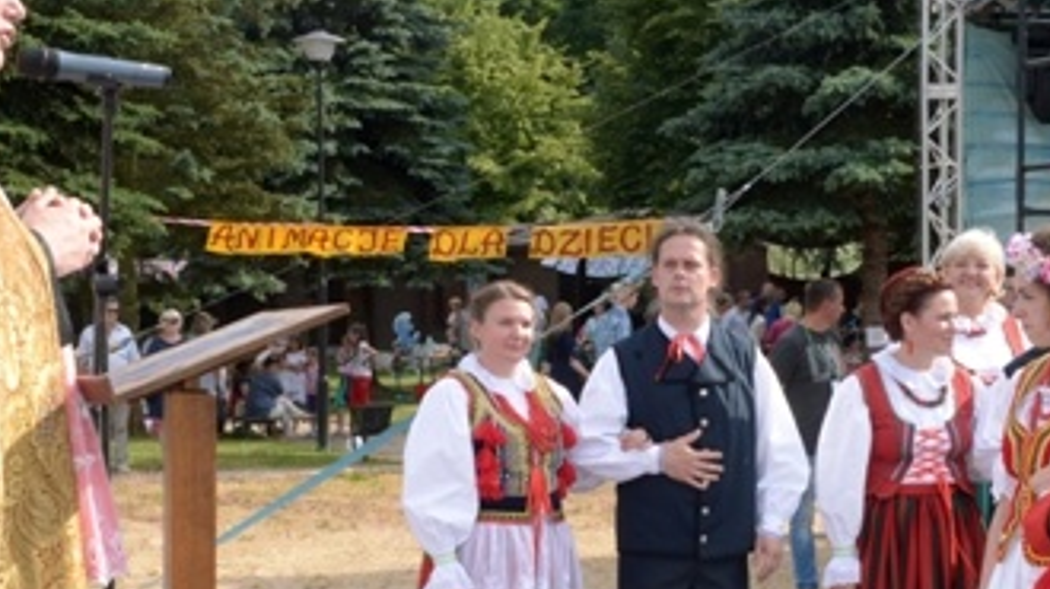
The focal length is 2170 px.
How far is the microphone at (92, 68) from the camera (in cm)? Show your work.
Opposite edges: (13, 56), (167, 84)
Real size parallel to the image plane ≈ 30.6 cm
Apparent size = √((167 − 13)² + (84 − 56)²) = 157 px
Depth = focal length × real size ÷ apparent size = 2170 × 30.6 ÷ 157 = 422.9 cm
